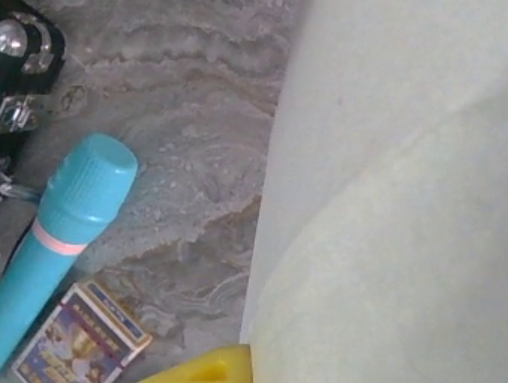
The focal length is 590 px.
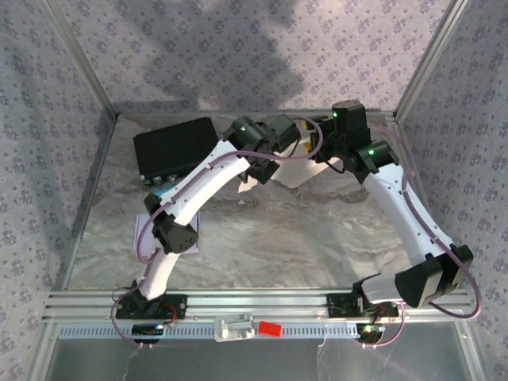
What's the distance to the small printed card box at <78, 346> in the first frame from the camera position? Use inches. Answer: 15.2 inches
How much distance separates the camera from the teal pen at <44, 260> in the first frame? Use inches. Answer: 14.2 inches
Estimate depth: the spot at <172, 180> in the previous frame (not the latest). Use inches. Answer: 14.3 inches
